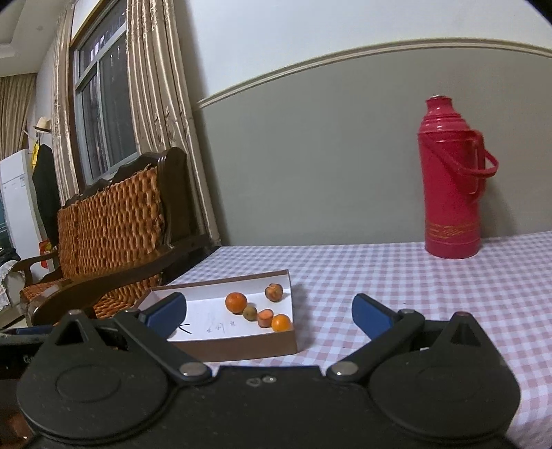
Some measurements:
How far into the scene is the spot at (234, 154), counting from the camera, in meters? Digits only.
0.844
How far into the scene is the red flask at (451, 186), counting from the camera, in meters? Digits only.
0.436
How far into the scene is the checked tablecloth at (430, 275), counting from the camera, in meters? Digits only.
0.444
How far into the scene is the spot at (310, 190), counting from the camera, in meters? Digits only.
0.756
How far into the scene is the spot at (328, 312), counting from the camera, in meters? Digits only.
0.425
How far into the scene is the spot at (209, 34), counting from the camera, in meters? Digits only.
0.754
